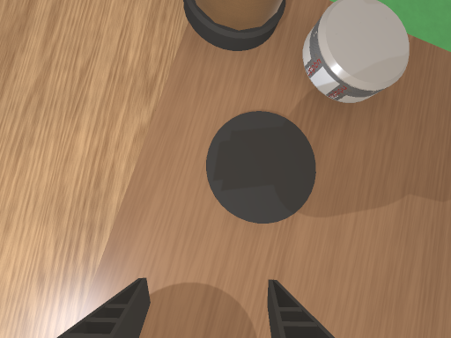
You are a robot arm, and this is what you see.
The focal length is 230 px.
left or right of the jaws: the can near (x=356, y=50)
right
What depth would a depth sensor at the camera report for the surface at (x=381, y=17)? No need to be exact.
198 millimeters
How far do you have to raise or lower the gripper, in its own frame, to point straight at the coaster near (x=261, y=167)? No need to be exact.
up 13 millimeters
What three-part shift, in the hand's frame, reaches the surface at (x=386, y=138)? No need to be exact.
right 156 millimeters, up 31 millimeters and forward 155 millimeters
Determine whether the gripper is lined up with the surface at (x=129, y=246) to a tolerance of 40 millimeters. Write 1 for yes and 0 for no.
0
